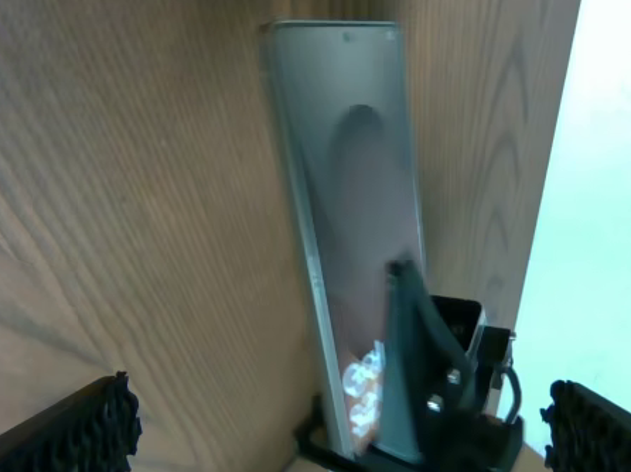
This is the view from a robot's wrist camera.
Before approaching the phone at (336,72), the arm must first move 5 millimetres to the left and 56 millimetres up.
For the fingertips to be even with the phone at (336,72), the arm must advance 89 millimetres.
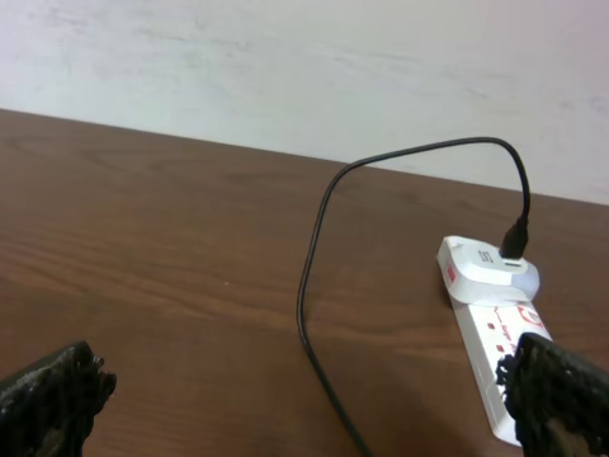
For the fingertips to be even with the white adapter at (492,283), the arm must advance 209 millimetres.
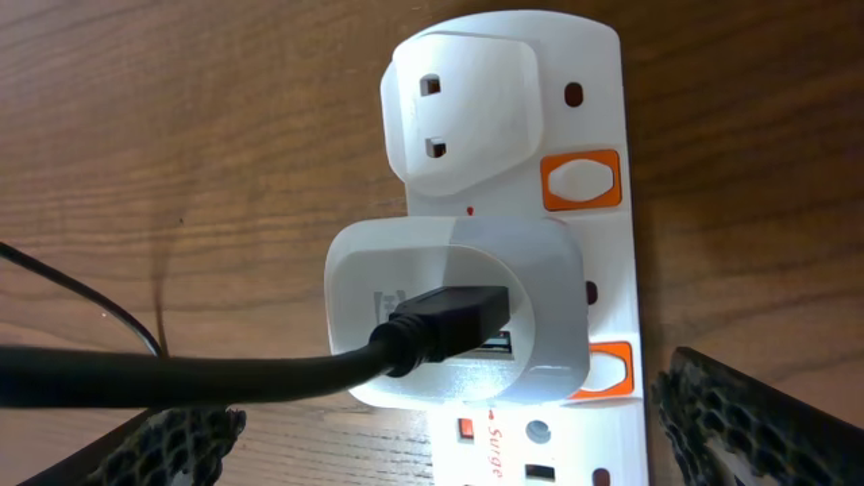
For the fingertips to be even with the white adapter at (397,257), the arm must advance 22 millimetres.
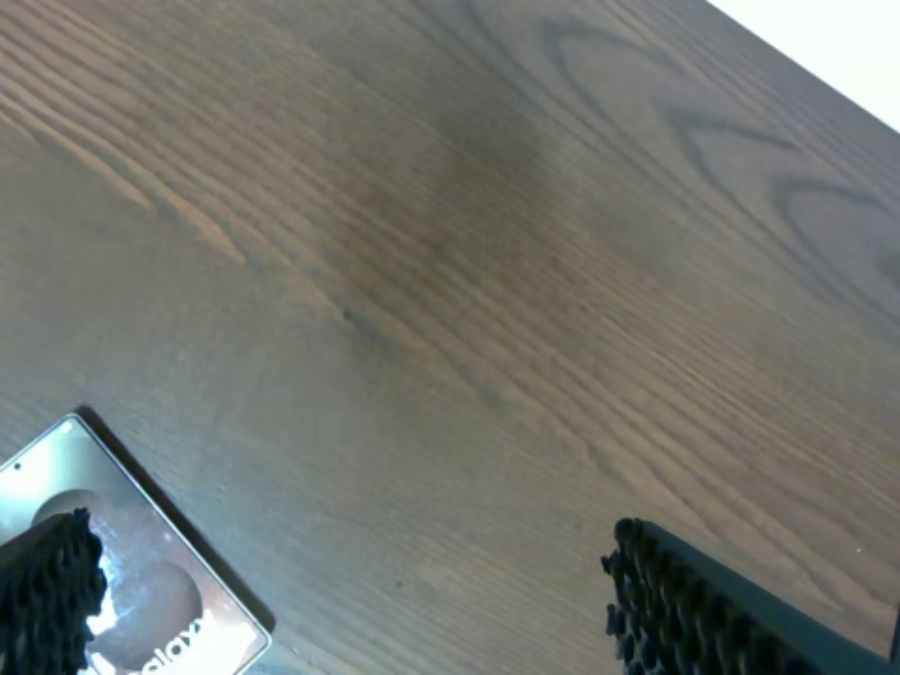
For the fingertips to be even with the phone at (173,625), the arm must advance 148 millimetres.
